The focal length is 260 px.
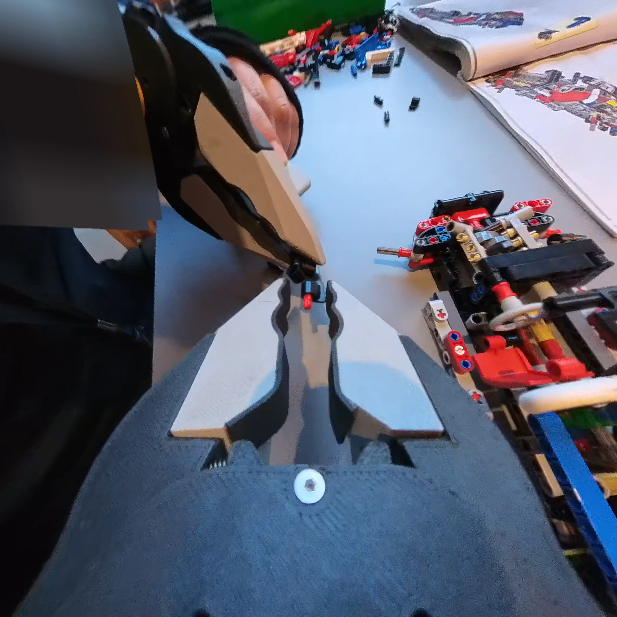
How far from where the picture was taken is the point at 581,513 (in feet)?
0.284

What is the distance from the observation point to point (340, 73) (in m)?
0.366

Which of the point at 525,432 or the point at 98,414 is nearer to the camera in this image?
the point at 525,432

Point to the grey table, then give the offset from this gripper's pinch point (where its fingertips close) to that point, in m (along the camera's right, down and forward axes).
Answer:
[383, 187], offset (0.071, -0.100, 0.091)

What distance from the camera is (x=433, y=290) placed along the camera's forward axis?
0.184 meters

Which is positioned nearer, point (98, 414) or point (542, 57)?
point (98, 414)

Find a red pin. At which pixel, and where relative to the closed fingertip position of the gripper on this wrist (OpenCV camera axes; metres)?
(308, 302), offset (0.000, 0.011, -0.014)

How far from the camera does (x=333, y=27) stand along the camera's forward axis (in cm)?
43.3

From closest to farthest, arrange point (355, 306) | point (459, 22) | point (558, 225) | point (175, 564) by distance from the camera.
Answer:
1. point (175, 564)
2. point (355, 306)
3. point (558, 225)
4. point (459, 22)

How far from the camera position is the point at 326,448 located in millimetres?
148

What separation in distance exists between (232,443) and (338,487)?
2.7 cm

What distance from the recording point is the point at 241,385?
0.246 ft

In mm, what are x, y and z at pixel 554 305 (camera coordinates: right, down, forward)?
(96, -1, 101)

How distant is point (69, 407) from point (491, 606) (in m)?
0.264

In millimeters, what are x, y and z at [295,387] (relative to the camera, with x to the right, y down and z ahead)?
(-8, 51, 167)

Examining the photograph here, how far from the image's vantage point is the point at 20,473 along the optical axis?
6.74 inches

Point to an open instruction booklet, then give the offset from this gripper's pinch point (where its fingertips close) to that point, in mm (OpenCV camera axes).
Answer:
(551, 83), offset (252, -219, 116)

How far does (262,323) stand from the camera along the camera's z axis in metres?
0.100

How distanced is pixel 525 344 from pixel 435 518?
145 millimetres

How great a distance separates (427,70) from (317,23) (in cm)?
25.8
